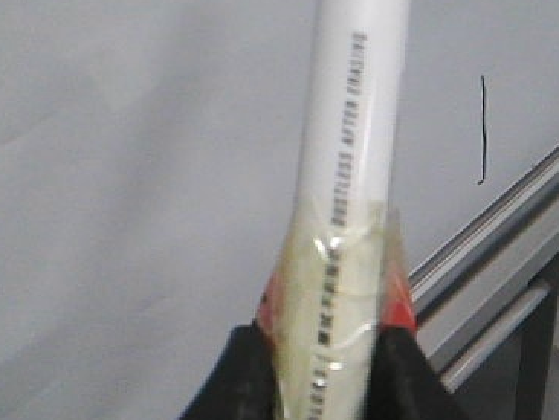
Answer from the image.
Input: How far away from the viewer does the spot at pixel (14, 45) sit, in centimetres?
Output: 13.3 centimetres
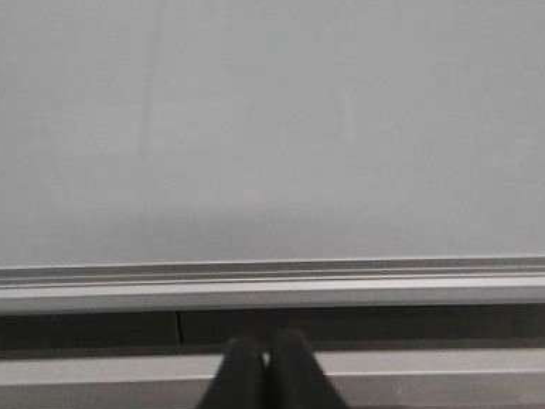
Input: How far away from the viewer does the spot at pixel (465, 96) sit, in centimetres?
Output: 23.6 centimetres
